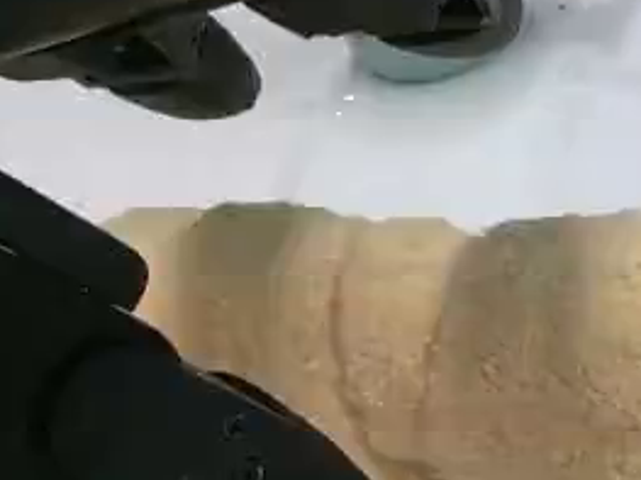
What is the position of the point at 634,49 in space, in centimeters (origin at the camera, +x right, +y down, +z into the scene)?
(10.7, -6.5, 32.3)

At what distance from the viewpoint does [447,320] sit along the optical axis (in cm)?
17.1

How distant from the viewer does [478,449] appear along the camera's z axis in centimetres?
17.2

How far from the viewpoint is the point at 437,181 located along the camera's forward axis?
308 mm

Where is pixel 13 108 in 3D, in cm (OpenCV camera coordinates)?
(-15.3, -6.6, 47.8)

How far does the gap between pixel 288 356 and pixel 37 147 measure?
0.287 meters

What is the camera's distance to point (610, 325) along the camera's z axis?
15.8cm

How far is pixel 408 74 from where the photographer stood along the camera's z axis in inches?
13.99

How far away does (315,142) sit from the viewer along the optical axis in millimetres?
353

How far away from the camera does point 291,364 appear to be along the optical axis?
0.181 m

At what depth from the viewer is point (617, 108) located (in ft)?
0.995

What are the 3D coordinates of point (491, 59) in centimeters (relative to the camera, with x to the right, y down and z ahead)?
(6.3, -6.7, 35.1)

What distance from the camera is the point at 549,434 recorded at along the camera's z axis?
0.164m

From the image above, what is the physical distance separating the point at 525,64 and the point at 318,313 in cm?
19.4
